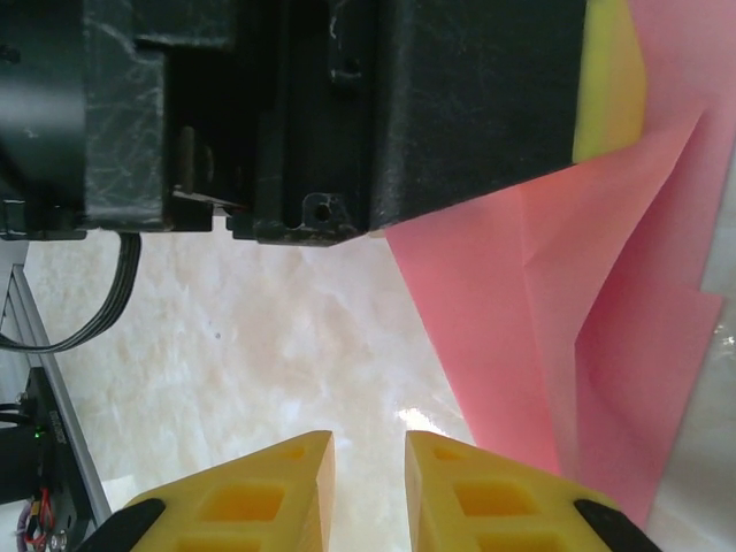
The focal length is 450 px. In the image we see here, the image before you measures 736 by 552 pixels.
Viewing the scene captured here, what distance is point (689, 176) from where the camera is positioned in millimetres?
105

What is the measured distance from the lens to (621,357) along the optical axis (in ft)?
0.36

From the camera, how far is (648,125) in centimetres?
11.1

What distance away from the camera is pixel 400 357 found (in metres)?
0.16

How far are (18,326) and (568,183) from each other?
0.62 metres

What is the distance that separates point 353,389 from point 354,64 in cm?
12.4

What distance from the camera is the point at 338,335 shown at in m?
0.18

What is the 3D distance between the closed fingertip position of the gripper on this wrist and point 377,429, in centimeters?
7.0

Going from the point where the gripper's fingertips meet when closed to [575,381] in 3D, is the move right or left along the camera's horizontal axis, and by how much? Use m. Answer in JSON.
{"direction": "right", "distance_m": 0.054}

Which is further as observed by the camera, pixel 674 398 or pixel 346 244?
pixel 346 244

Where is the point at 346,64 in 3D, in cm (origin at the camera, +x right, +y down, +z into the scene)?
(-0.3, -3.4, 7.0)

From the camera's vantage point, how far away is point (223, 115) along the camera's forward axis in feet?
0.21

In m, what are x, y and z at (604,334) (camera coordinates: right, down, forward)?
(0.060, 0.014, 0.114)

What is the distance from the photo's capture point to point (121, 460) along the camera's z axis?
30.6 centimetres

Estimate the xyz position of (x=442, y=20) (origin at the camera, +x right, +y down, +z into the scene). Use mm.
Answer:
(11, -39, 67)

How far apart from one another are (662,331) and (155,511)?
4.33 inches

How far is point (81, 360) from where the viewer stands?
375 mm

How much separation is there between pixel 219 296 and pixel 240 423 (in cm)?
6.7

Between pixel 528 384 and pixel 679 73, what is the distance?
0.09 metres

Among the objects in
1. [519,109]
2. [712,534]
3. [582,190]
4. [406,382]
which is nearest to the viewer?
[519,109]

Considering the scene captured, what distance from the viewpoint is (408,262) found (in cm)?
15.7

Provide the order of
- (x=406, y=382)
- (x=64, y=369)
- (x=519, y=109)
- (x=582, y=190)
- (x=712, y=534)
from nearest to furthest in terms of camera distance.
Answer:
(x=519, y=109)
(x=712, y=534)
(x=582, y=190)
(x=406, y=382)
(x=64, y=369)

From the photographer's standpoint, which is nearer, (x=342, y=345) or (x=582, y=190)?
(x=582, y=190)

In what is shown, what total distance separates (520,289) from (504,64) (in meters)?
0.07

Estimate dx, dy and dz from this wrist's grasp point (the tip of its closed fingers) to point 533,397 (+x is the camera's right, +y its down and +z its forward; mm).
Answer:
(45, -3, 32)

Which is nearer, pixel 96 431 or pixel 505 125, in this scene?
pixel 505 125

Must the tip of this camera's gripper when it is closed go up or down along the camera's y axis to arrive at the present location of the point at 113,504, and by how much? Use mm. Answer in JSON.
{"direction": "down", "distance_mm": 119}
